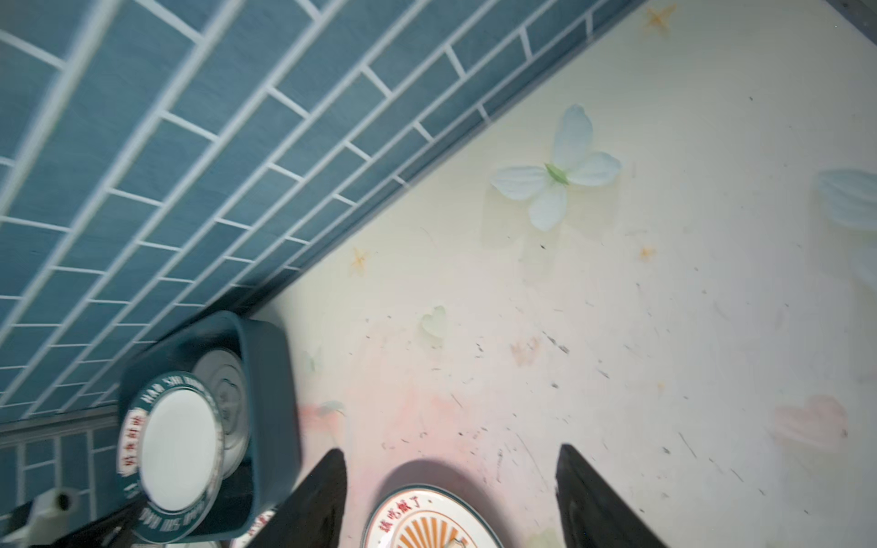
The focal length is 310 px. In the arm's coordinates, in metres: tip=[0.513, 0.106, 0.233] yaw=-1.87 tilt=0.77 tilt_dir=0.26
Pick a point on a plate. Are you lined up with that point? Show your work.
Plate: pixel (421, 516)
Where the gripper would land if lowered vertically: (552, 381)
Gap right in the image ≈ -0.144 m
Gap up in the image ≈ -0.138 m
Image right, in the arm's axes = (cos(yaw), sin(yaw)) = (cos(-1.87), sin(-1.87)) = (-0.295, -0.956)
Image up, in the arm's axes = (-sin(yaw), cos(yaw)) = (0.956, -0.295)
Move = gap right × image right + gap up × image up = -0.144 × (-0.295, -0.956) + (-0.138) × (0.956, -0.295) = (-0.089, 0.178) m
Target = tip + move = (0.513, 0.106) + (-0.089, 0.178) = (0.424, 0.284) m
Length of the move = √((-0.089)² + 0.178²) = 0.199 m
Lined up (within 0.02 m)? 0.199 ≥ 0.02, so no
